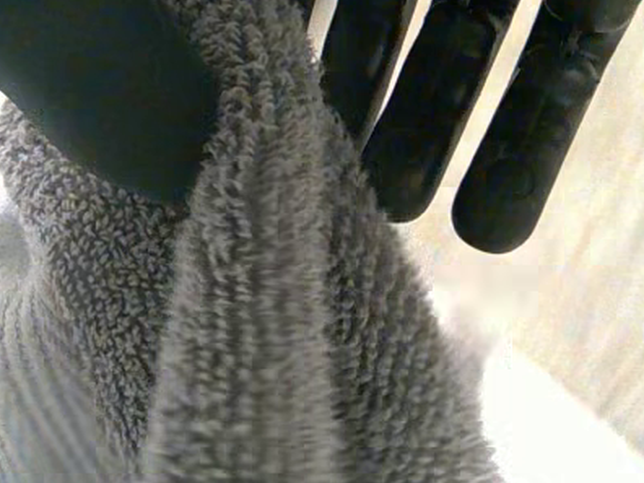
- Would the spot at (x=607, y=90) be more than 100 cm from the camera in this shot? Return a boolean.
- False
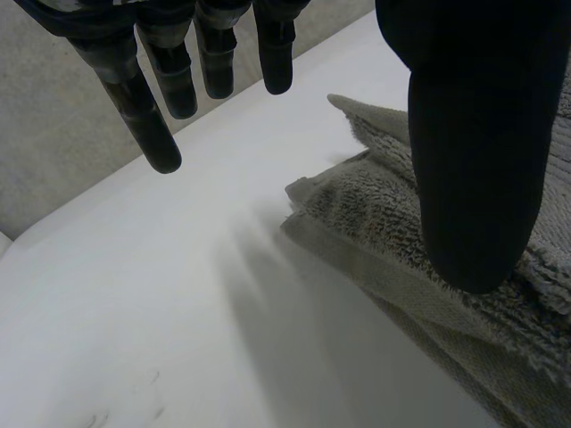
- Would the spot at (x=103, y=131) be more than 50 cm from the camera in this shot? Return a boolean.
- True
